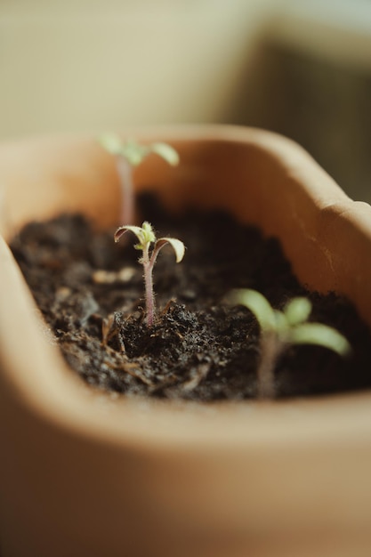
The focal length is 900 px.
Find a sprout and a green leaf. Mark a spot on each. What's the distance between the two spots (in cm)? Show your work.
Sprout: pixel (285, 333), depth ≈ 26.6 cm
Green leaf: pixel (320, 337), depth ≈ 25.7 cm
Offset in the image plane ≈ 0.9 cm
Depth offset = 26.6 - 25.7 = 0.9 cm
Total distance = sqrt(offset in the image plane^2 + depth offset^2) = sqrt(0.9^2 + 0.9^2) = 1.3 cm
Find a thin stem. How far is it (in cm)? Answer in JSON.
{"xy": [149, 286], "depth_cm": 31.7}
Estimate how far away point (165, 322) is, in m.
0.313
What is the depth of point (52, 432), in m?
0.227
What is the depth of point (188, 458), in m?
0.220
